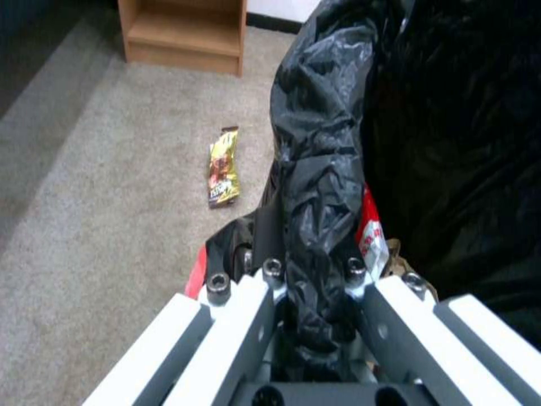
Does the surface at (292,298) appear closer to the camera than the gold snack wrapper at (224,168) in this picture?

Yes

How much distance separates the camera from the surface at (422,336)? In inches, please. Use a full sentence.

From where the picture was taken, the surface at (422,336) is about 2.7 inches away.

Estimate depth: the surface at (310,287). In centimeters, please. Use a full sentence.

In camera coordinates, the surface at (310,287) has a depth of 9.2 centimeters.

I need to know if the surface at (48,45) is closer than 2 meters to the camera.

Yes

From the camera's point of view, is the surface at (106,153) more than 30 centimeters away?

Yes

